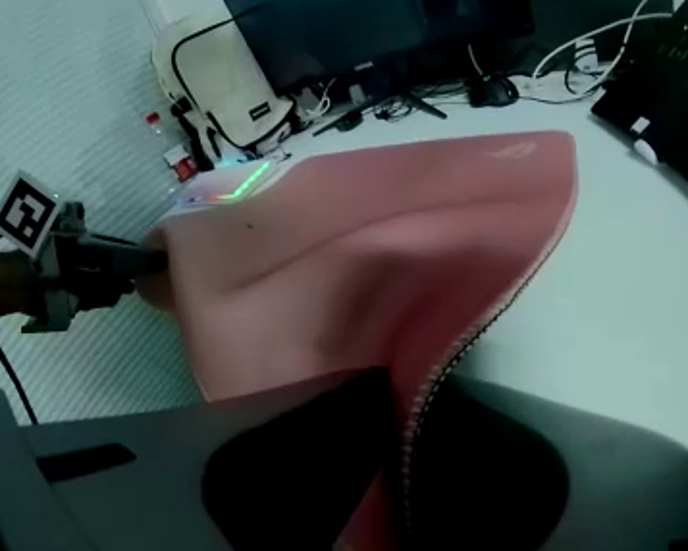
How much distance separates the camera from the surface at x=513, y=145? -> 0.258 m
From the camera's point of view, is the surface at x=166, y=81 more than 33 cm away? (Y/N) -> Y
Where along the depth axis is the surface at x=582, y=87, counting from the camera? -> 0.280 m
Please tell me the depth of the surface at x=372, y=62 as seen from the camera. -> 0.443 m
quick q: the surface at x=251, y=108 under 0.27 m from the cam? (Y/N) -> N
